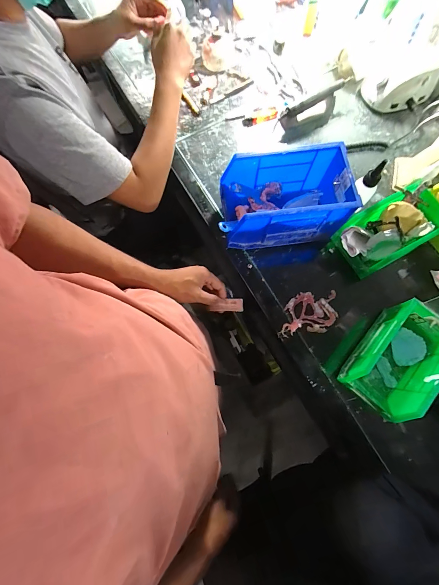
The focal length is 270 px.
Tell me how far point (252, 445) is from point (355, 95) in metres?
1.23

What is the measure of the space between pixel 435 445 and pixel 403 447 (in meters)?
0.06

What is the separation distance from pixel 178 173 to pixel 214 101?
211 mm

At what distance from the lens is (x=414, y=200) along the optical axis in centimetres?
47.2

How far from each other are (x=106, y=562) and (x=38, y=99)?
1.815ft

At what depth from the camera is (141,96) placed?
655 millimetres

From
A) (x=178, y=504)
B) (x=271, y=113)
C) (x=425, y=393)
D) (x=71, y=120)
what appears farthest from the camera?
(x=271, y=113)

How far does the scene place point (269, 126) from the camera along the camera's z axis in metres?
0.63

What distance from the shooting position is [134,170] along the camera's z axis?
0.52 metres

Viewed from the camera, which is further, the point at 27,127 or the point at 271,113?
the point at 271,113

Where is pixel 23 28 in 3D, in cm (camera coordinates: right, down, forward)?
(-31.6, -42.5, 43.2)

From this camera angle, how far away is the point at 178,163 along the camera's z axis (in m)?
0.60

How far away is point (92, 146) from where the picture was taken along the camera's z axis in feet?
1.53

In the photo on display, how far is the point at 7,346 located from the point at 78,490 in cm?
8.7

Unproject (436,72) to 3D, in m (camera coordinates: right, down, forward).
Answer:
(0.460, -0.467, 0.570)

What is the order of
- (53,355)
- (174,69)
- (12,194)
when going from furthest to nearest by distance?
(174,69), (12,194), (53,355)

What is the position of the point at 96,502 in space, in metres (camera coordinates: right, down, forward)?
(-0.071, 0.121, 0.155)

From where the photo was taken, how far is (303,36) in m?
0.69

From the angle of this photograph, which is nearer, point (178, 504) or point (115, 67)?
point (178, 504)

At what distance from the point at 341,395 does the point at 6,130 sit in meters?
0.69

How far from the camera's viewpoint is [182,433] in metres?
0.23

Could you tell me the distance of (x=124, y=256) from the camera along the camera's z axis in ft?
1.40

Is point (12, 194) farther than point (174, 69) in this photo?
No
